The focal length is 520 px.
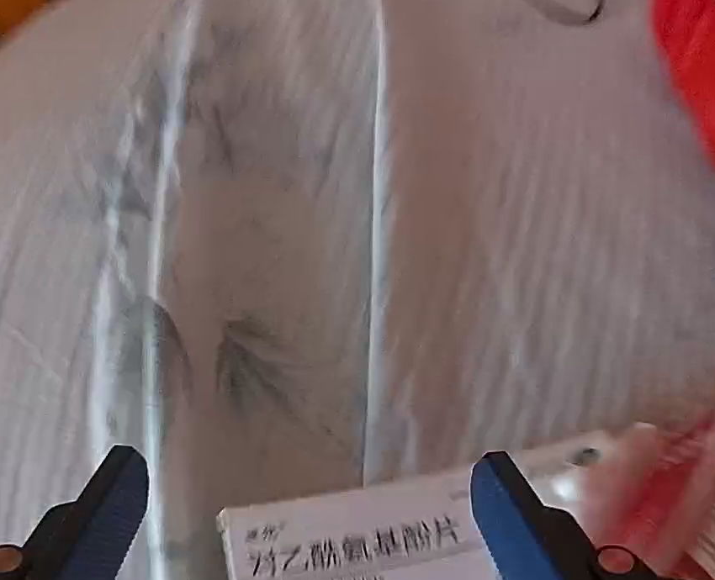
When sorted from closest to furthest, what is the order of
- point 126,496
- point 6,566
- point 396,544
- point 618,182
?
point 6,566 < point 126,496 < point 396,544 < point 618,182

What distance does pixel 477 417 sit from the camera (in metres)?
0.147

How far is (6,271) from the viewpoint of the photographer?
0.568ft

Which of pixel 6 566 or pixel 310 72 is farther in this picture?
pixel 310 72

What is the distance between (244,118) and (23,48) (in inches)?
7.00

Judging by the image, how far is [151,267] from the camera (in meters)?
0.167

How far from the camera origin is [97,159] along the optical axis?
0.193 meters

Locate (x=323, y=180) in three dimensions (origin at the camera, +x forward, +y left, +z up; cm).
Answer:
(18.3, 1.2, 3.9)

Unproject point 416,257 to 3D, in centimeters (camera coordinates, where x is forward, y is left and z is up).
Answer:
(16.9, -1.9, 1.1)

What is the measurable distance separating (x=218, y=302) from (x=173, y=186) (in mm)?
53

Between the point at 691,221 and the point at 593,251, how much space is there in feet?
0.174

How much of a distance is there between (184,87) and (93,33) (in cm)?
9.3

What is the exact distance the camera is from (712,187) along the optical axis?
182mm

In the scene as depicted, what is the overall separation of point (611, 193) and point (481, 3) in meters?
0.122

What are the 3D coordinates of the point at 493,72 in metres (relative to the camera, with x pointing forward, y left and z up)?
(0.206, -0.060, 0.094)

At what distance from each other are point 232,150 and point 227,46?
0.223 feet

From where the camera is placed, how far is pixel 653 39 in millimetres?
225

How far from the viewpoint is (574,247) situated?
17.0cm

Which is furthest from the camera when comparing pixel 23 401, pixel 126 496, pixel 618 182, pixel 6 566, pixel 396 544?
pixel 618 182

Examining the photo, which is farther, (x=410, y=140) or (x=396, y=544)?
(x=410, y=140)

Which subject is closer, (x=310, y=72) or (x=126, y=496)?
(x=126, y=496)

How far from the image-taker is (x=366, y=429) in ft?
0.479

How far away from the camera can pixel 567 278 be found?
0.166m
